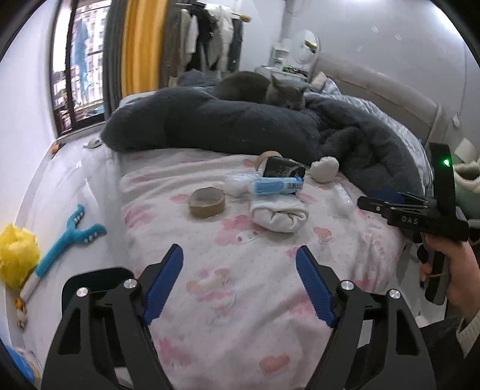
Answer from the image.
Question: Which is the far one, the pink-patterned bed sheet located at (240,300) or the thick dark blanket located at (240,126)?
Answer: the thick dark blanket

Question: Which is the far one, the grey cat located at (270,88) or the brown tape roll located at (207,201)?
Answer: the grey cat

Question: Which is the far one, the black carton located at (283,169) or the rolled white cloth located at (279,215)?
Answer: the black carton

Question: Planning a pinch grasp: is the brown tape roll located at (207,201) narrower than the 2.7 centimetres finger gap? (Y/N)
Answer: N

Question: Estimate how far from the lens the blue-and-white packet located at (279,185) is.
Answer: 23.6 centimetres

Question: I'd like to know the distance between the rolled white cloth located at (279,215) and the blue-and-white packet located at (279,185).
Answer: 4.0 centimetres

